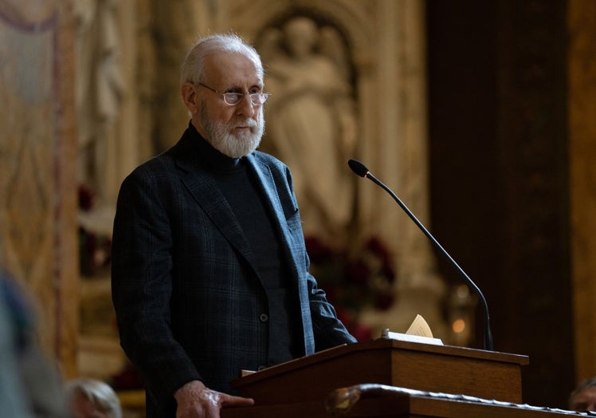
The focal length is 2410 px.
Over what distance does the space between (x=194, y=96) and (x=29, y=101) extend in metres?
4.37

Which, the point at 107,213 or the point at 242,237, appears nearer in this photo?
the point at 242,237

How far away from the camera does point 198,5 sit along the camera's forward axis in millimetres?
17125

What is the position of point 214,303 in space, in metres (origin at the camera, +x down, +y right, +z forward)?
(0.25, -0.22, 6.28)

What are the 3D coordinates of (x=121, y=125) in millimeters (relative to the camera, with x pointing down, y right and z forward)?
(-593, -1258, 17172)

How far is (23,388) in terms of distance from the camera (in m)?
2.36

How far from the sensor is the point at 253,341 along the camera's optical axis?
20.7 feet

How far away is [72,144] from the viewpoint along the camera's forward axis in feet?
37.7

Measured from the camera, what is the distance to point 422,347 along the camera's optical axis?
530 cm

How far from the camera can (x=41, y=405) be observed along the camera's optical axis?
237 cm

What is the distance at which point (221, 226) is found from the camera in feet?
21.2

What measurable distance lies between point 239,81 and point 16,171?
4.44 metres

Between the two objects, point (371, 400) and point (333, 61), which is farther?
point (333, 61)

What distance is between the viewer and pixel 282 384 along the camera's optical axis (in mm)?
5598

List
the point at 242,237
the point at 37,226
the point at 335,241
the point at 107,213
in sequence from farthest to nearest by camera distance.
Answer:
1. the point at 335,241
2. the point at 107,213
3. the point at 37,226
4. the point at 242,237

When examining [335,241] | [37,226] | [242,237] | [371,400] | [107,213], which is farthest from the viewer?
[335,241]

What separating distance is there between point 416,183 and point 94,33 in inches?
146

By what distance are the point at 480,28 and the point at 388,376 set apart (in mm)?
14175

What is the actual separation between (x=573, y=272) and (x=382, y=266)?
1.66m

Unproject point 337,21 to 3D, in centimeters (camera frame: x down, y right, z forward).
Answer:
(-152, 32, 1955)

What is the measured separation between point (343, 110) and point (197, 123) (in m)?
12.5

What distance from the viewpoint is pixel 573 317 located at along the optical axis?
669 inches

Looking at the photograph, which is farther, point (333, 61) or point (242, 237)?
point (333, 61)
